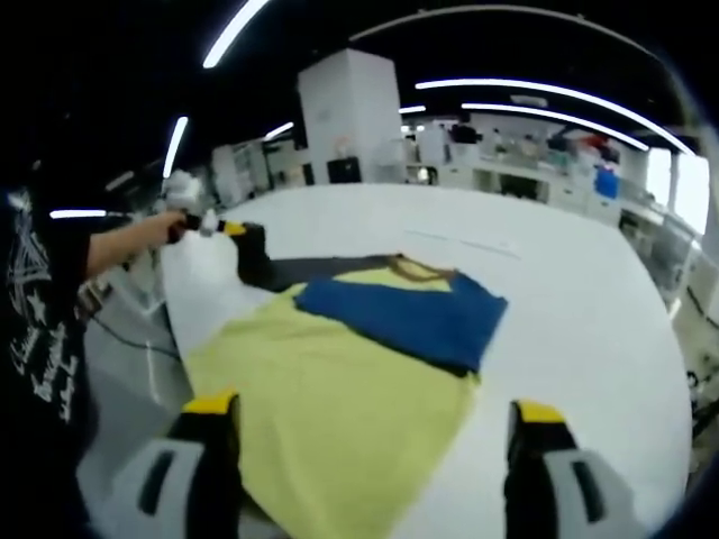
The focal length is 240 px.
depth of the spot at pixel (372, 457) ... 17 cm
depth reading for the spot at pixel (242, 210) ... 135 cm
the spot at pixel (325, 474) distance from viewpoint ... 16 cm
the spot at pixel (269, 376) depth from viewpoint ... 26 cm
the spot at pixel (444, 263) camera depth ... 44 cm
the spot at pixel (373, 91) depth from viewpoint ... 227 cm
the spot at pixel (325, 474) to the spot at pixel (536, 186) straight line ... 352 cm
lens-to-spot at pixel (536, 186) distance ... 235 cm
